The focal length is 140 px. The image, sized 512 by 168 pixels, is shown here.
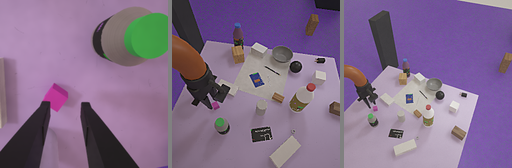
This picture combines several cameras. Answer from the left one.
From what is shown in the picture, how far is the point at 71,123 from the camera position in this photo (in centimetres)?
23.5

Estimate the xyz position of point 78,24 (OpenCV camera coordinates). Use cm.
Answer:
(-0.8, -8.2, 19.4)

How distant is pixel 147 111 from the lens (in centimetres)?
24.4

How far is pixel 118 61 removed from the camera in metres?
0.135

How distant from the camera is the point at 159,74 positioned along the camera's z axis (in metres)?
0.228

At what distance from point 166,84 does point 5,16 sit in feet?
0.834

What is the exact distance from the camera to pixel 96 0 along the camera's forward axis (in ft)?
0.618

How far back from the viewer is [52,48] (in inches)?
7.81

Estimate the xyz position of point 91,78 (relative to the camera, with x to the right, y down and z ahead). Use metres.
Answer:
(0.010, -0.009, 0.217)

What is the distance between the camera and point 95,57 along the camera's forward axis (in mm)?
209

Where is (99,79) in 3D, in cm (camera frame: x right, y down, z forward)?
(2.3, -0.7, 21.9)

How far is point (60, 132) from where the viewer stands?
0.782 feet

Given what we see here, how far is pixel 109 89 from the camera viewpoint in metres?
0.226
